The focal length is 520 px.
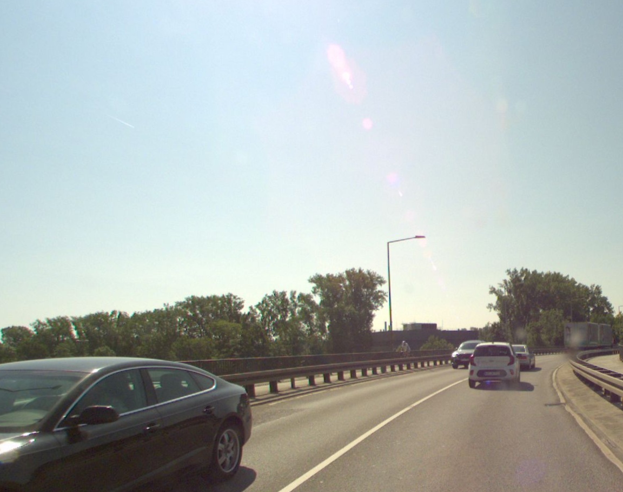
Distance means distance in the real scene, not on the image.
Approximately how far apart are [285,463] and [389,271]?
99.1 feet

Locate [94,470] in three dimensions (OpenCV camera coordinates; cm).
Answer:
(-157, 165, 432)

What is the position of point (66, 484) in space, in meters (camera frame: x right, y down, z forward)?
(-1.65, 1.65, 4.07)

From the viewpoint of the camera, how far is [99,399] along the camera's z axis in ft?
21.2

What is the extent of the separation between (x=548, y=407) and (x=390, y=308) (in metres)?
25.5

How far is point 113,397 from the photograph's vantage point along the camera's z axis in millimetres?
6380

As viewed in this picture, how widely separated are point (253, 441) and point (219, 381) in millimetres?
830

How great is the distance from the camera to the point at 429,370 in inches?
1058

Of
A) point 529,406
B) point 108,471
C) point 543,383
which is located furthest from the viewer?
point 543,383

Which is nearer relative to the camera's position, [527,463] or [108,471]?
[108,471]

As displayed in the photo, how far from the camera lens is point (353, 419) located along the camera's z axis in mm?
9763

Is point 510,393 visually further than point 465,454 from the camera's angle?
Yes

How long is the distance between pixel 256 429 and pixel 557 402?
307 inches

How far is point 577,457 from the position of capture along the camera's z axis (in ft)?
18.2

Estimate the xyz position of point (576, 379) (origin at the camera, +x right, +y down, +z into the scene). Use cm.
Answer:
(870, 420, 1569)

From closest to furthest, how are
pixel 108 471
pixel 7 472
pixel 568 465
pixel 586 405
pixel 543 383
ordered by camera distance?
1. pixel 7 472
2. pixel 108 471
3. pixel 568 465
4. pixel 586 405
5. pixel 543 383

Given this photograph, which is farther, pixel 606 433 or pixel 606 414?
pixel 606 414

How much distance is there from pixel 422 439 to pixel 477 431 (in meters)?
0.99

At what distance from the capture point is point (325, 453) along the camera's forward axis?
22.3 ft

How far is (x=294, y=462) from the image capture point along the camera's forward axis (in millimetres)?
6415

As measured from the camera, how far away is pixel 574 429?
24.1 ft

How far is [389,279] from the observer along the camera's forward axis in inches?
1414

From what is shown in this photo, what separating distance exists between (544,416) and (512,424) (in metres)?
1.31
